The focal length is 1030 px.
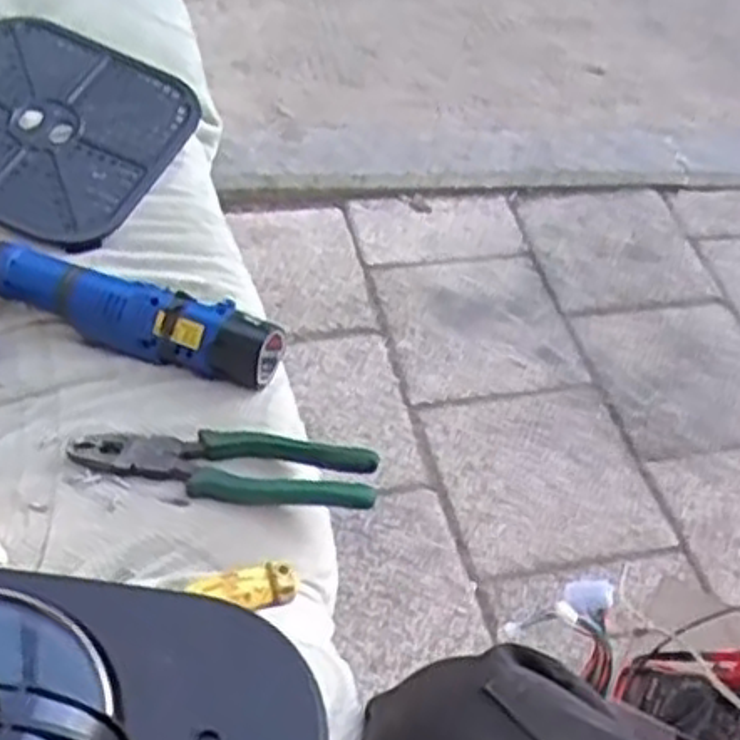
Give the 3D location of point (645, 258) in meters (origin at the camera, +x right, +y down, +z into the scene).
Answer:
(0.384, -0.155, 1.444)

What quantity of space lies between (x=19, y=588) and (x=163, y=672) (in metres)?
0.072

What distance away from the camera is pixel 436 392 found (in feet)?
4.124

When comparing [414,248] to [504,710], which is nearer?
[504,710]

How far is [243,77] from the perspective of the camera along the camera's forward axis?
5.147 ft

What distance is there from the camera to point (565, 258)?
1.416 meters

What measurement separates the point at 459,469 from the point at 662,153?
68.0 centimetres

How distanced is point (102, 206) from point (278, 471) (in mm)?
288

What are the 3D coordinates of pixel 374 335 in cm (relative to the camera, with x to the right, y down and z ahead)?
(0.5, -4.3, 129.2)

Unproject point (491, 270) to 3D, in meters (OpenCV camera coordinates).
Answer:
(0.163, -0.134, 1.388)

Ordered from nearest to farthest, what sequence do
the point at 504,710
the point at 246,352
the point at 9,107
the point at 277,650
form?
the point at 277,650, the point at 504,710, the point at 246,352, the point at 9,107

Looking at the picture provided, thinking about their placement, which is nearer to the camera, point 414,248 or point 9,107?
point 9,107

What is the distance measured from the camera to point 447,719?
474 millimetres

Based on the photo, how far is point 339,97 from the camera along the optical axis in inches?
61.55

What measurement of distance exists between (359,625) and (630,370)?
50.6 cm

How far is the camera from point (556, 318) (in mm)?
1359

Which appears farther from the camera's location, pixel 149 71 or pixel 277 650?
pixel 149 71

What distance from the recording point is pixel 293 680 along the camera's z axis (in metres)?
0.397

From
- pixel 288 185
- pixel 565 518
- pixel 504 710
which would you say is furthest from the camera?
pixel 288 185

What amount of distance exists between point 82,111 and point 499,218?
0.708 meters

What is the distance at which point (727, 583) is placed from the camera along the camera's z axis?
112.7 cm

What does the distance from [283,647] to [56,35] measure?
0.673m

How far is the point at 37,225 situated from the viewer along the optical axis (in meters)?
0.808
